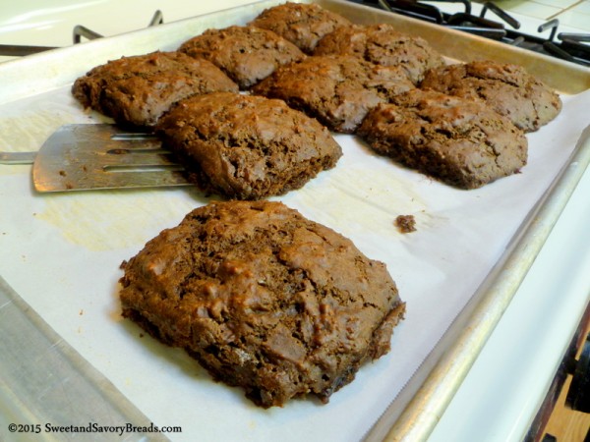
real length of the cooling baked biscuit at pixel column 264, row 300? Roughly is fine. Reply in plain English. The longest measurement of the cooling baked biscuit at pixel column 264, row 300 is around 9 cm.
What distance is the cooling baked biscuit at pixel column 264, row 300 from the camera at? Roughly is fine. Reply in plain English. The estimated depth of the cooling baked biscuit at pixel column 264, row 300 from the camera is 28 cm.
